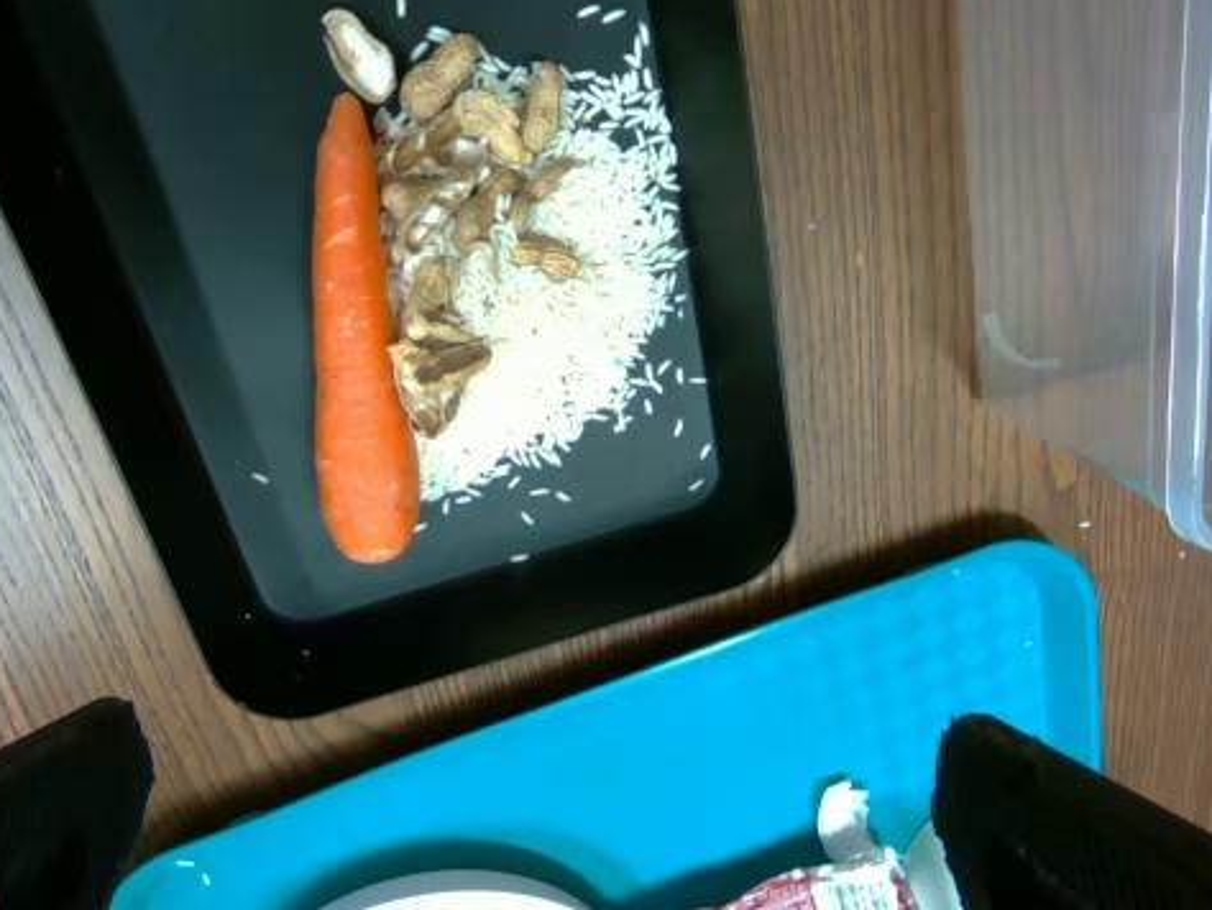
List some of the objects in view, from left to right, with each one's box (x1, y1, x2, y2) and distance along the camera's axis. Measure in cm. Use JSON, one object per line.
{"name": "blue plastic tray", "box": [113, 542, 1102, 910], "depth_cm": 34.9}
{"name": "orange carrot", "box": [312, 92, 419, 565], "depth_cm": 24.1}
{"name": "dried mushroom", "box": [322, 8, 396, 105], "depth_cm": 22.4}
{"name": "dried mushroom", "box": [381, 179, 442, 225], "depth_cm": 23.3}
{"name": "dried mushroom", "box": [389, 110, 486, 174], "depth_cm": 23.2}
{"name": "dried mushroom", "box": [389, 343, 450, 440], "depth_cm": 24.1}
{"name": "dried mushroom", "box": [394, 174, 476, 263], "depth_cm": 23.3}
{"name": "dried mushroom", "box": [399, 33, 483, 123], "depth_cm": 22.6}
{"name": "dried mushroom", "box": [404, 258, 453, 317], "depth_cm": 23.7}
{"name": "dried mushroom", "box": [414, 343, 491, 391], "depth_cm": 23.8}
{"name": "white rice pile", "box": [417, 33, 685, 501], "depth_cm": 26.4}
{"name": "dried mushroom", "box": [453, 169, 519, 251], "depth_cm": 23.5}
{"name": "dried mushroom", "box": [509, 158, 580, 233], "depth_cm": 24.3}
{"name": "dried mushroom", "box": [511, 235, 580, 281], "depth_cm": 24.5}
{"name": "peanut", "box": [522, 61, 565, 153], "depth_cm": 23.6}

